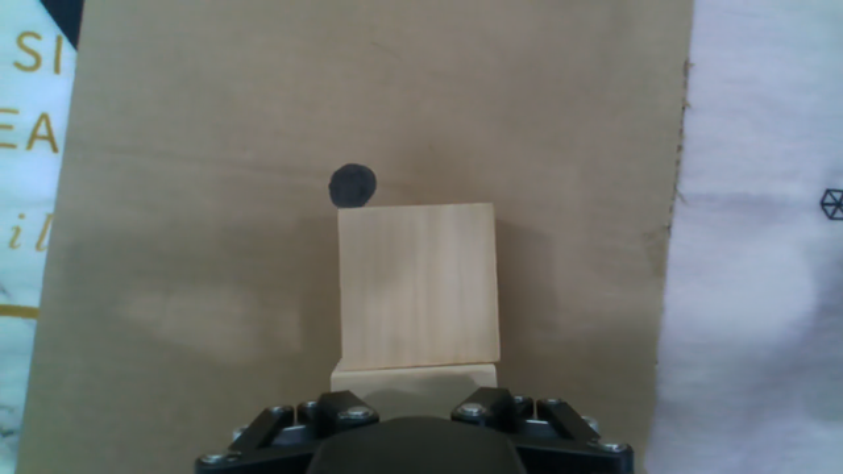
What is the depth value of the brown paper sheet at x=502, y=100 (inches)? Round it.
about 11 inches
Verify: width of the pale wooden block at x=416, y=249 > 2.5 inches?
no
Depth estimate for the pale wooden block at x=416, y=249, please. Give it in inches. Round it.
about 8 inches
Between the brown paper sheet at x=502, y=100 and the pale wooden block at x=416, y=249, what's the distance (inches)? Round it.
about 5 inches
